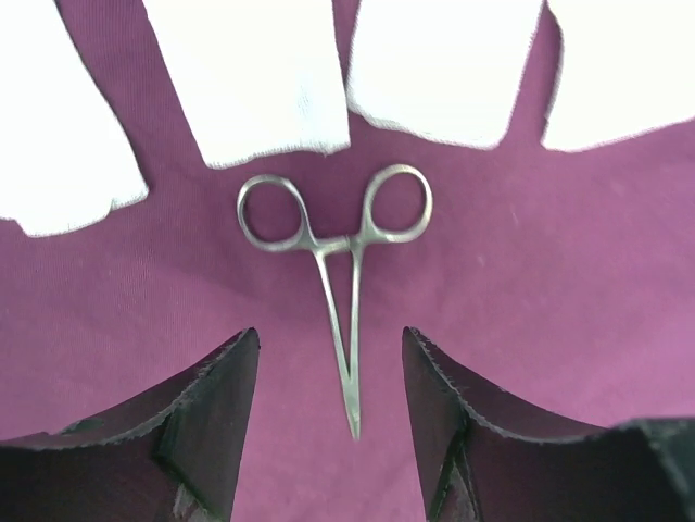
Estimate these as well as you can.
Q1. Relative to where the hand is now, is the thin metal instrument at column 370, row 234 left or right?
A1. right

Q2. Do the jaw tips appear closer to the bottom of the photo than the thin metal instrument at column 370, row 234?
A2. yes

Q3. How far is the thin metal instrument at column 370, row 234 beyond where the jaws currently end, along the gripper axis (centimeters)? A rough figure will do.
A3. 3cm

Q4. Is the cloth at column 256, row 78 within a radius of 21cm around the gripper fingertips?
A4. yes

